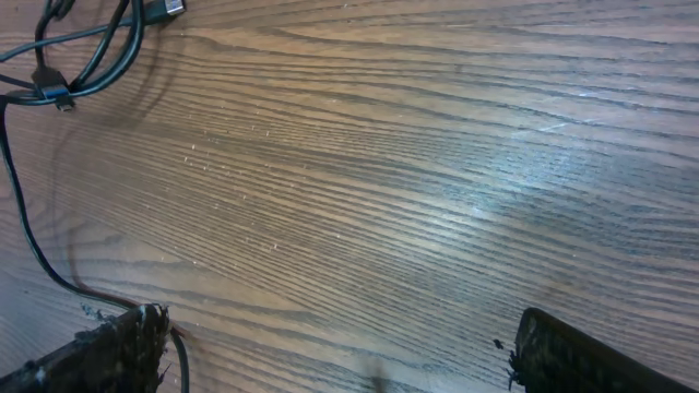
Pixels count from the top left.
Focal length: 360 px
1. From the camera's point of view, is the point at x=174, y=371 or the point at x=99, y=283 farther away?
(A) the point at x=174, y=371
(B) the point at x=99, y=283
B
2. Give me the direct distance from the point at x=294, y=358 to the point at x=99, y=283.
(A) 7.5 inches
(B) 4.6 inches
A
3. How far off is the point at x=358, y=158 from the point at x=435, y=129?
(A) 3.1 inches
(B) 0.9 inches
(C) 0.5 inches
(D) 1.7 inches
D
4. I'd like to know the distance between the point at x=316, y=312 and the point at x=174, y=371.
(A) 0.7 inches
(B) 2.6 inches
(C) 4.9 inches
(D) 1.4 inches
C
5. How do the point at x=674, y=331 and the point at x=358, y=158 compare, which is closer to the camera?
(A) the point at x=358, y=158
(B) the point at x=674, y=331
B
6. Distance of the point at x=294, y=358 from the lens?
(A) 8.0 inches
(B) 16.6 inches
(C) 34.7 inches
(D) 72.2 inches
A
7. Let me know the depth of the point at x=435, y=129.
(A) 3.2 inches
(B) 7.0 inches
B
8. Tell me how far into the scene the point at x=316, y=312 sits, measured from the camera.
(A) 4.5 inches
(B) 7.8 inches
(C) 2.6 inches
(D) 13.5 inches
B
